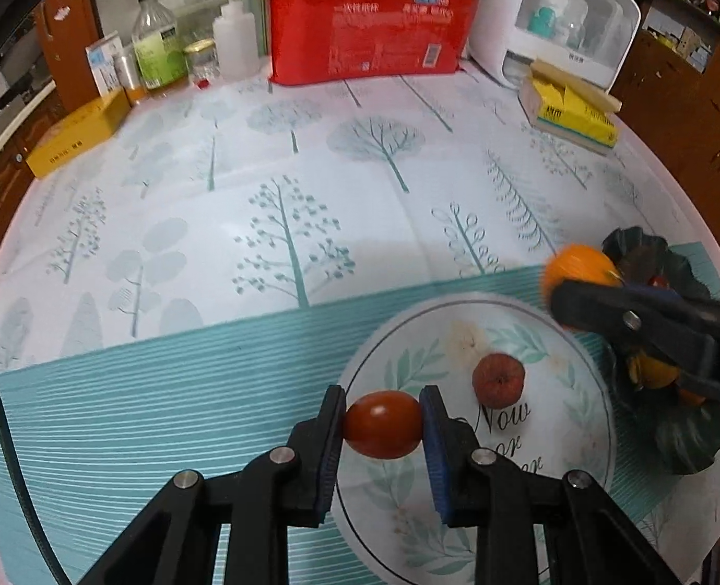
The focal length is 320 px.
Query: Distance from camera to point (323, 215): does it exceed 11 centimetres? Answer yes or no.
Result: yes
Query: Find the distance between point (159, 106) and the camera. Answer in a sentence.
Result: Its depth is about 35.3 centimetres.
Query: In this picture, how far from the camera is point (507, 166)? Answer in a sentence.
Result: It's about 28.8 centimetres away.
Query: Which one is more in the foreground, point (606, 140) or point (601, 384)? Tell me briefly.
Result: point (601, 384)
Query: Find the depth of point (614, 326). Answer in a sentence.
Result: I'd say 8.1 centimetres.
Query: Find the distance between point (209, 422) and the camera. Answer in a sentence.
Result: It's 16.2 centimetres away.
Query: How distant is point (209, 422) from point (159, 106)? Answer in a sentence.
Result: That's roughly 45.8 centimetres.
